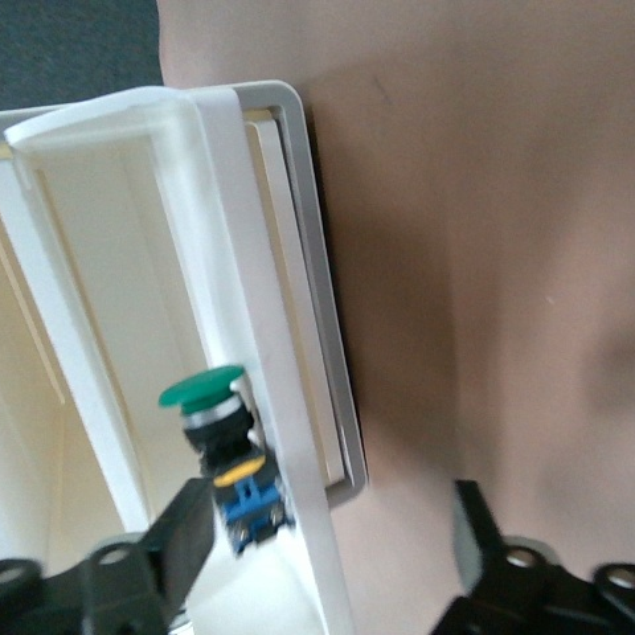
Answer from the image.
1. In the real world, how long is the green-capped button?
1.4 inches
2. Estimate depth: the green-capped button.
8.7 inches
